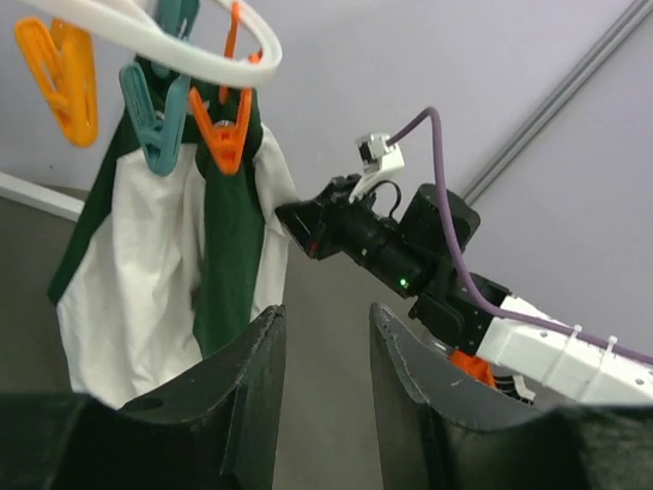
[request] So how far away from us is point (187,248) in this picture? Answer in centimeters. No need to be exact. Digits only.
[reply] 46
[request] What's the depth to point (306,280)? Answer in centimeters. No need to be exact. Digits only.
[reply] 90
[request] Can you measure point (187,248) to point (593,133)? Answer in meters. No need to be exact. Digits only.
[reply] 0.83
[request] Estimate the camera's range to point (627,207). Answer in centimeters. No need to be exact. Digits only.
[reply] 85
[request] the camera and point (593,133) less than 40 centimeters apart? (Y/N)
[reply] N
